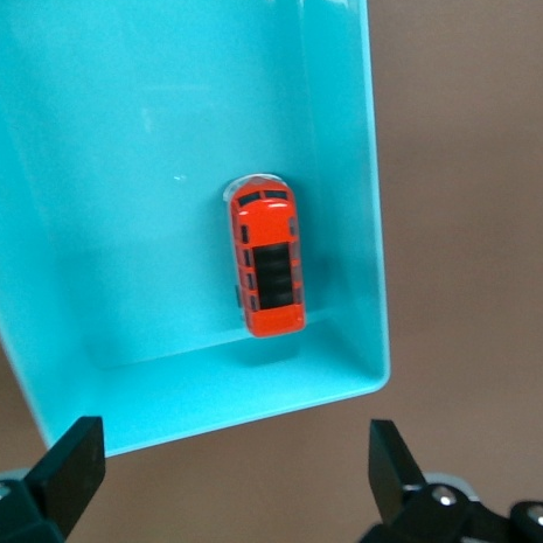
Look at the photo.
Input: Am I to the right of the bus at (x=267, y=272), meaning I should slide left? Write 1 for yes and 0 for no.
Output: 0
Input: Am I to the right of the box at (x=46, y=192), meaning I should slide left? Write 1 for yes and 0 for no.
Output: 1
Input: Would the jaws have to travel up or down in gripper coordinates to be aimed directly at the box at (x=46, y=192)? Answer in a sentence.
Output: In the gripper's frame, pointing straight at the box at (x=46, y=192) requires the gripper to move up.
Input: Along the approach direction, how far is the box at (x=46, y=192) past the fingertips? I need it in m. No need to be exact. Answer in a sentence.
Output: Ignoring sideways offset, the box at (x=46, y=192) is ahead of the fingertips along the gripper's axis by 0.19 m.
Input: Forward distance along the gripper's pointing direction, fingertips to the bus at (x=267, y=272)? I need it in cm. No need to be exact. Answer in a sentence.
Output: The fingertips would draw even with the bus at (x=267, y=272) after a forward move of 18 cm.
